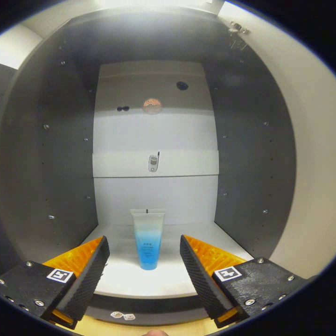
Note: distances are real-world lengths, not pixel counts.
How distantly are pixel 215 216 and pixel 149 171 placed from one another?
0.230 metres

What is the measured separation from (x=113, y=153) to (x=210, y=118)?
281 mm

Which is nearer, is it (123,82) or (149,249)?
(149,249)

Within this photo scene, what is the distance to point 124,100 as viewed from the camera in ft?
1.221

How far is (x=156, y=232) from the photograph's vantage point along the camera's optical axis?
0.664 ft

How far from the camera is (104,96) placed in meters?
0.365

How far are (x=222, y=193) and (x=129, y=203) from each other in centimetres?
23.7

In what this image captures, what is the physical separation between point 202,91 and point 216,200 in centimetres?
36.2

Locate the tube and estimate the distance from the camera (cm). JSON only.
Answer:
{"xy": [147, 239], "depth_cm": 20.2}

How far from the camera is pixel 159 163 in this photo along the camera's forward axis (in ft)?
1.218

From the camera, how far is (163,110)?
38.3 centimetres

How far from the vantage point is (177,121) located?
385mm

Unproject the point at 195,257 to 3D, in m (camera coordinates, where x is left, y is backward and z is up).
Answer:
(-0.024, -0.097, -0.078)

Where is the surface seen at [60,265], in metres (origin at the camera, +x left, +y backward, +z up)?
(0.073, -0.065, -0.080)

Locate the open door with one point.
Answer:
(315, 153)

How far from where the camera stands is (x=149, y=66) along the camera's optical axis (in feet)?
1.267

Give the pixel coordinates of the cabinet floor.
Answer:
(171, 280)

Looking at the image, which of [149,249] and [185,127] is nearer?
[149,249]

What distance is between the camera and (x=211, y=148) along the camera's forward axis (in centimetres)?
39.0
